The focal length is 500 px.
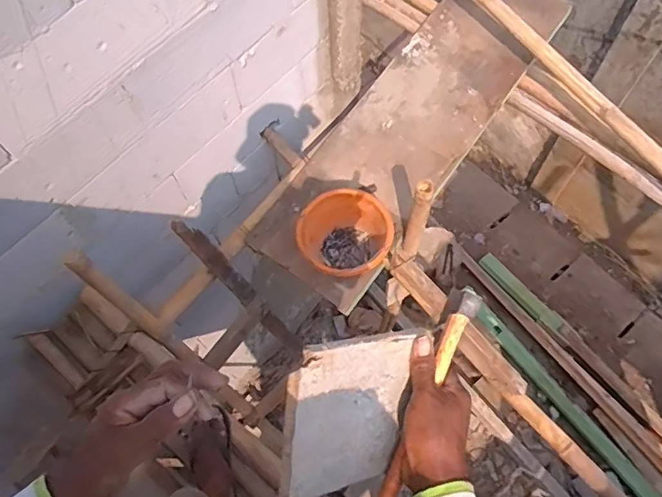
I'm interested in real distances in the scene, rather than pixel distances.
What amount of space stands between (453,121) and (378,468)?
57.44 inches

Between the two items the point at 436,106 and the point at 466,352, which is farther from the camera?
the point at 436,106

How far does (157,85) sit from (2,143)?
0.418 metres

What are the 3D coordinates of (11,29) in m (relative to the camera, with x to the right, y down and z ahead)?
(-0.644, -0.442, 1.018)

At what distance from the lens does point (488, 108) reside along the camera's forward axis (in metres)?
1.743

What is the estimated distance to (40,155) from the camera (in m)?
1.241

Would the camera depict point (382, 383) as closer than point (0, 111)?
Yes

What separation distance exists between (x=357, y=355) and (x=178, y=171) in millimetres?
1399

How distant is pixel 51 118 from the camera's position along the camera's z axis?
1.201m

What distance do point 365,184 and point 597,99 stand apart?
30.67 inches

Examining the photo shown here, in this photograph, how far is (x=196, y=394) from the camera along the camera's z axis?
41.1cm

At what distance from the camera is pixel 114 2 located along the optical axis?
115.0 cm

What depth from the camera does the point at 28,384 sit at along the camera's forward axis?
5.098ft

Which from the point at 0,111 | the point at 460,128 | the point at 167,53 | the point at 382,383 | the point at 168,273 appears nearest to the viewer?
the point at 382,383

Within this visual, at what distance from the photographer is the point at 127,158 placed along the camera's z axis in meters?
1.469

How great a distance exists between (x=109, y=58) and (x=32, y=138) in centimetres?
26.4

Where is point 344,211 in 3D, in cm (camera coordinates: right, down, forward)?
(4.0, -11.3, 154.5)

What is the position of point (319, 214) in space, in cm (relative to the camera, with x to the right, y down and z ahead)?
(-3.3, -10.0, 149.7)

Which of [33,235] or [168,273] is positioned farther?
[168,273]

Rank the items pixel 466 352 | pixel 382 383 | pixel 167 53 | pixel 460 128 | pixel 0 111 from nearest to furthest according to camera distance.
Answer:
pixel 382 383 → pixel 0 111 → pixel 167 53 → pixel 466 352 → pixel 460 128

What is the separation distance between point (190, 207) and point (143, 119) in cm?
48.3

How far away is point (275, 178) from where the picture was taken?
2217mm

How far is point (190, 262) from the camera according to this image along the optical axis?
2012 mm
